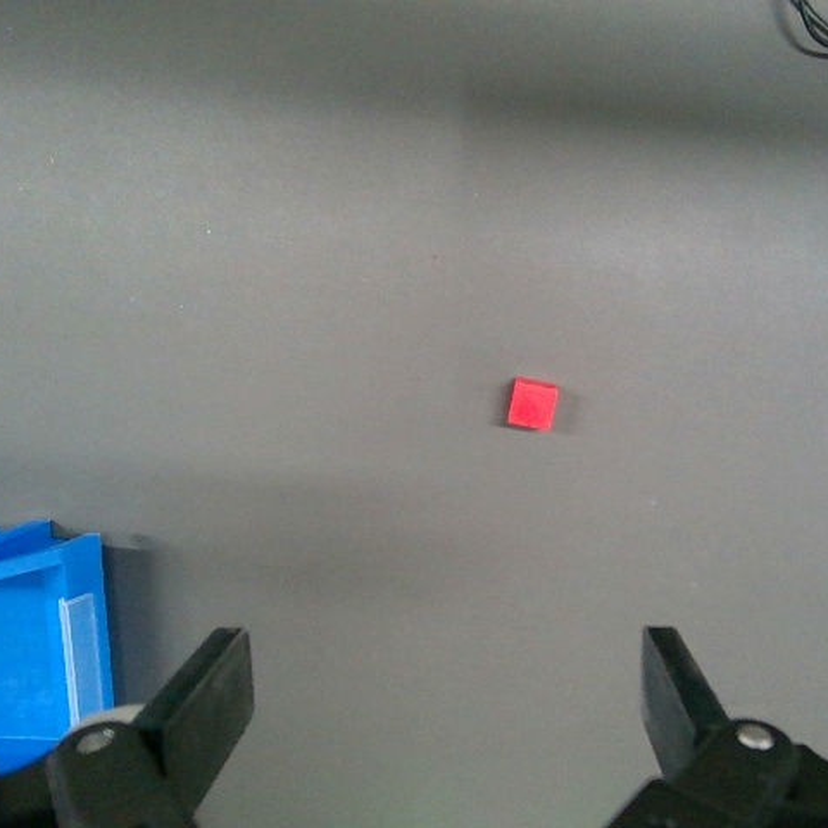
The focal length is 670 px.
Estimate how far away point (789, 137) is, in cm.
54.6
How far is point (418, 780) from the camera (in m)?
0.661
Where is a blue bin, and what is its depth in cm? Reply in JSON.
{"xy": [14, 620], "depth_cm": 64.2}
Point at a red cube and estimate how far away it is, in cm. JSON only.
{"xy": [532, 409], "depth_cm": 56.0}
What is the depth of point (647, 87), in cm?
54.5
